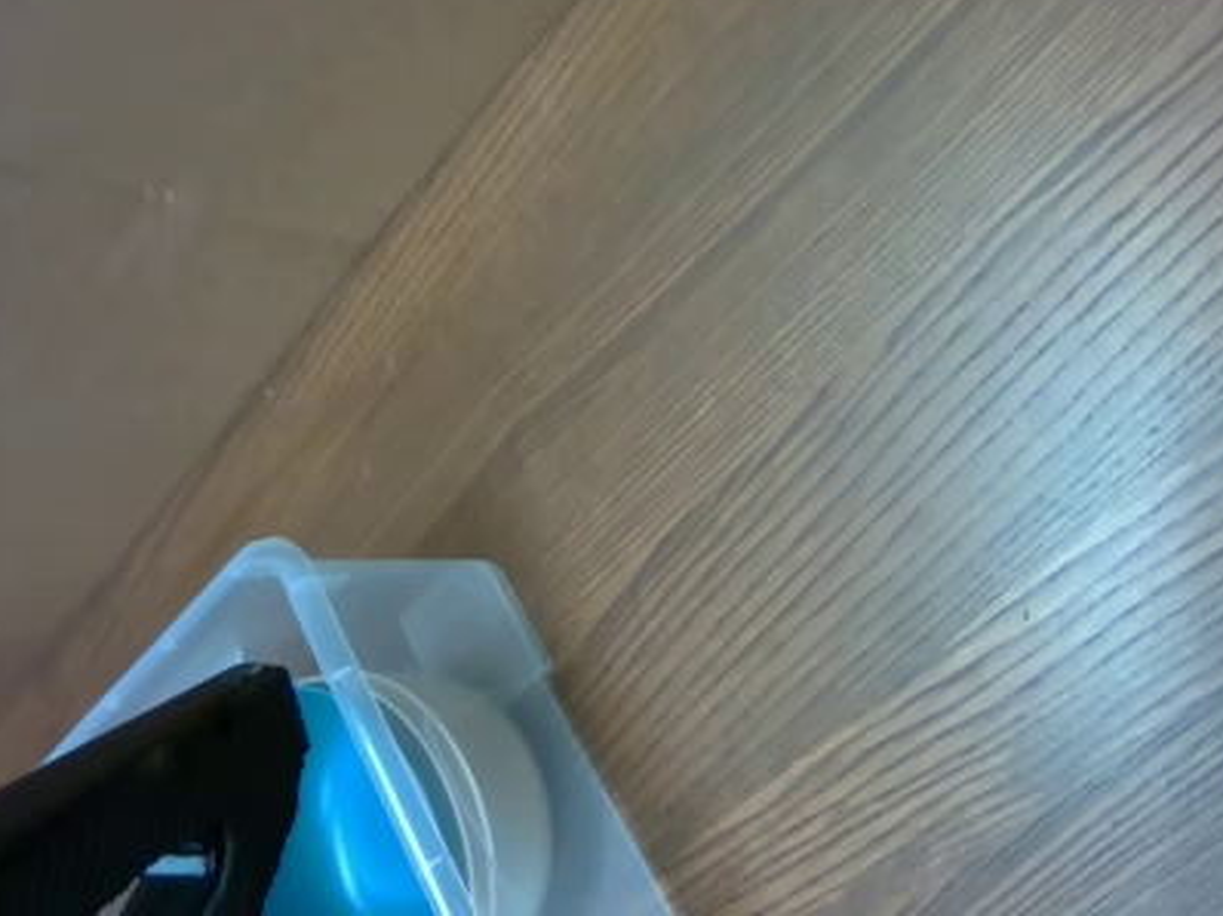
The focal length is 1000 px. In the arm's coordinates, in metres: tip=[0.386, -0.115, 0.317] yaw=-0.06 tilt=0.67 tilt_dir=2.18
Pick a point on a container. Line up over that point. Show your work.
Container: pixel (404, 637)
Going straight down, the gripper lands at: (1128, 511)
Gap right in the image ≈ -0.333 m
Gap up in the image ≈ -0.072 m
Image right, in the arm's axes = (cos(yaw), sin(yaw)) = (cos(-0.06), sin(-0.06)) = (0.998, -0.060)
Image up, in the arm's axes = (-sin(yaw), cos(yaw)) = (0.060, 0.998)
Move = gap right × image right + gap up × image up = -0.333 × (0.998, -0.060) + (-0.072) × (0.060, 0.998) = (-0.337, -0.052) m
Target = tip + move = (0.386, -0.115) + (-0.337, -0.052) = (0.049, -0.167) m
Length of the move = √((-0.337)² + (-0.052)²) = 0.341 m
Already lined up (within 0.02 m)? 0.341 ≥ 0.02, so no
